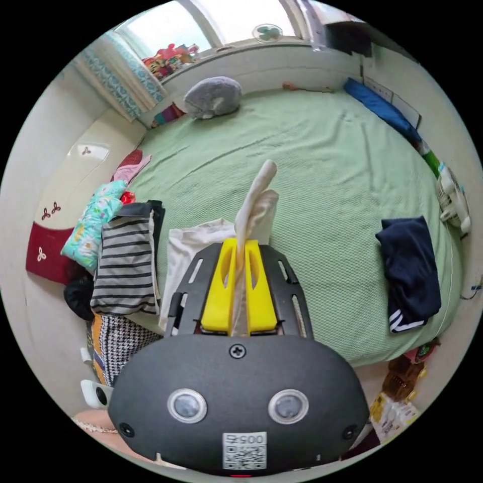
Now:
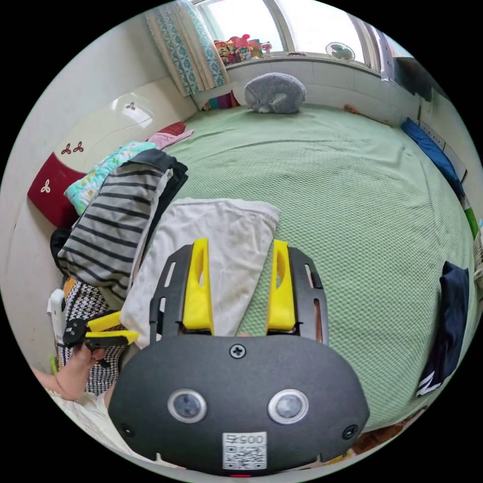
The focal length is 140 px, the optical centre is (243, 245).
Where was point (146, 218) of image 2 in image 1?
[150, 253]
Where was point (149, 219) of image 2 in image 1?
[152, 252]
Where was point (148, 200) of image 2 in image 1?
[147, 241]
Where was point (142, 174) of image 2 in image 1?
[133, 224]
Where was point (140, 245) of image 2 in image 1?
[152, 272]
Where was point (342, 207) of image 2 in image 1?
[278, 205]
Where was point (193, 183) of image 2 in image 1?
[171, 213]
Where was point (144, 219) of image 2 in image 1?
[149, 254]
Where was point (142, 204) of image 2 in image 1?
[144, 245]
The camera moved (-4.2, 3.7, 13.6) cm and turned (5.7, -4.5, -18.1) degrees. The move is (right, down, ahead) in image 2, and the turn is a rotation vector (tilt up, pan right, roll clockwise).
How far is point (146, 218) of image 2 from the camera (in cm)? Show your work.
In image 1: (150, 253)
Lens distortion: too large to triangulate
Estimated depth ≈ 26.8 cm
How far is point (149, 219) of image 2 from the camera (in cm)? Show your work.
In image 1: (152, 252)
Lens distortion: too large to triangulate
Estimated depth ≈ 27.7 cm
